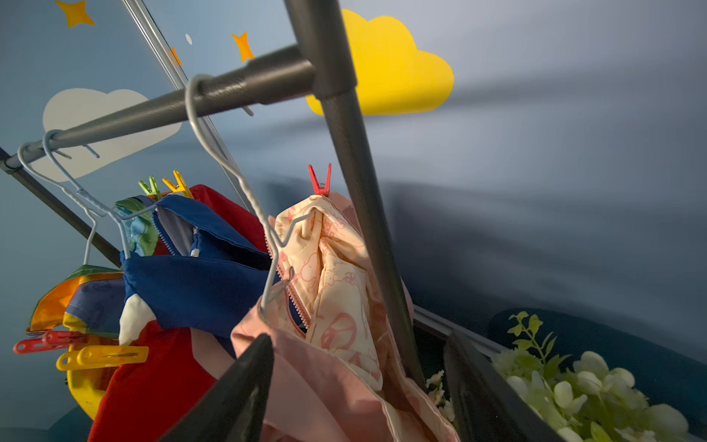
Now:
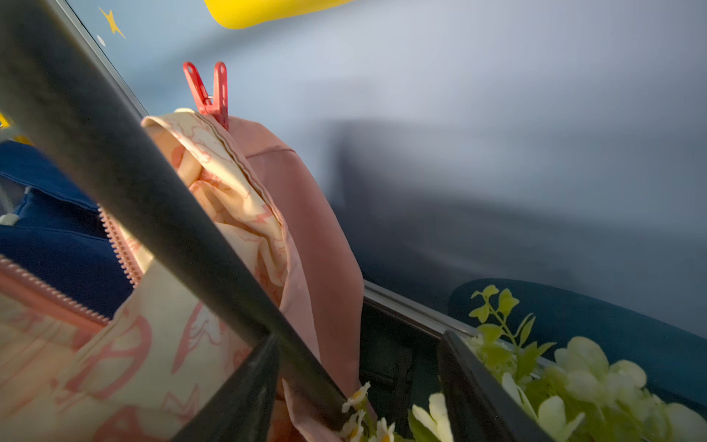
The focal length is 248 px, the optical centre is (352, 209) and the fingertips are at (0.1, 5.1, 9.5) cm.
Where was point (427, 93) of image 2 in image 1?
[470, 171]
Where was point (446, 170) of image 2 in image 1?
[483, 221]
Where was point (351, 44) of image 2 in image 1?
[414, 137]
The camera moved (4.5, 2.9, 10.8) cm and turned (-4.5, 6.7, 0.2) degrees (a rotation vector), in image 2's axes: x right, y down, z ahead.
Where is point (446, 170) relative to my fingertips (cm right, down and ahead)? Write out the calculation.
Same point in image 1: (483, 221)
Lens distortion: small, but non-square pixels can throw off triangulation
Depth by eye: about 27.7 cm
Right of the camera: about 10.4 cm
Down from the camera: about -4.1 cm
Offset = (right, down, depth) - fingertips = (10.4, -4.1, 27.7) - (0.1, 5.1, 9.5) = (10.3, -9.2, 18.2) cm
Between the fingers? no
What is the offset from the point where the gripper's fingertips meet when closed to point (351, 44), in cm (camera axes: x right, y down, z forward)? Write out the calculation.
Same point in image 1: (414, 137)
Lens distortion: small
With the camera's turn undone = (414, 137) rotated by (4.5, -6.7, -0.2) degrees = (385, 117)
Parallax in y = 117 - 44 = 73 px
Pixels from centre = 117 - 209 = -92 px
Depth = (focal length * move down - pixels from centre * move ahead) / parallax = (248 * 2.9 - (-92) * 10.8) / 73 = (719.2 - (-993.6)) / 73 = 1712.8 / 73 = 23.5 cm
Right of the camera: about -0.1 cm
Down from the camera: about -14.7 cm
Offset = (right, down, depth) - fingertips = (-0.1, -14.7, 23.5) - (0.1, 5.1, 9.5) = (-0.2, -19.8, 14.0) cm
Between the fingers? no
